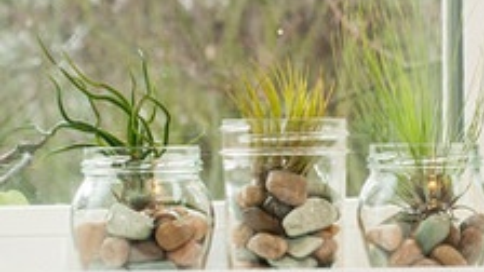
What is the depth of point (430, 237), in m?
1.67
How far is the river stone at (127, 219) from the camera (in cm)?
163.2
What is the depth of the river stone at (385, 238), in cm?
167.2
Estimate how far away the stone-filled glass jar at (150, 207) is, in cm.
164.0
